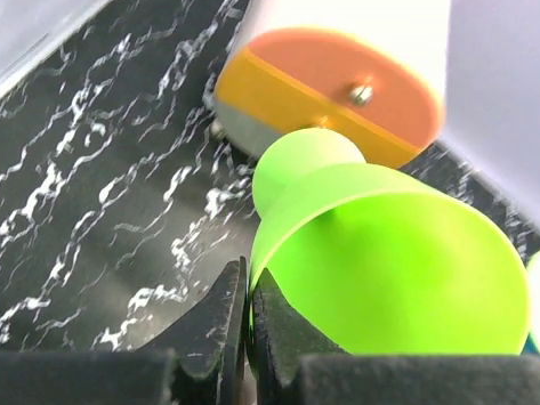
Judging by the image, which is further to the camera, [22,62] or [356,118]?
[22,62]

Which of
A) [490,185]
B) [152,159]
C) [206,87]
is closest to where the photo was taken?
[152,159]

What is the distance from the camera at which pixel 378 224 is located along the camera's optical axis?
18.7 cm

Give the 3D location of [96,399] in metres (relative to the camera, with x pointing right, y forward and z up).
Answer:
(-0.012, 0.031, -0.014)

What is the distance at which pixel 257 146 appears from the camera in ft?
1.785

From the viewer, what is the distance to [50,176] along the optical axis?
47.5 cm

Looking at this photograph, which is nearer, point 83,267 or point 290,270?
point 290,270

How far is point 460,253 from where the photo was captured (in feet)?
0.500

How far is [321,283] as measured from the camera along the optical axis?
18.7 centimetres

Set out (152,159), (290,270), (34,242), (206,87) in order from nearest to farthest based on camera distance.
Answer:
(290,270) → (34,242) → (152,159) → (206,87)

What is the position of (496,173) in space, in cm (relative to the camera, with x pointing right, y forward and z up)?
(40.2, 80.7, 5.0)

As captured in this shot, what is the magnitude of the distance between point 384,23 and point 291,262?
0.958 ft

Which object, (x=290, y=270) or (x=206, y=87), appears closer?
(x=290, y=270)

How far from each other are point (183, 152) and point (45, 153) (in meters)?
0.157

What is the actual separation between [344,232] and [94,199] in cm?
36.8

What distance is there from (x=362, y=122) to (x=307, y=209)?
0.359m

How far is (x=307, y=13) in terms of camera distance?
393mm

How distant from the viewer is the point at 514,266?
0.426ft

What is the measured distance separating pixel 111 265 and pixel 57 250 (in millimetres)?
56

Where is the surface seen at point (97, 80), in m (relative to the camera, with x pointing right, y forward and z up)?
(-0.207, 0.533, 0.146)

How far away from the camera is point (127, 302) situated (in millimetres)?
470

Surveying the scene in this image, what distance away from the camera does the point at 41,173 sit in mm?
471
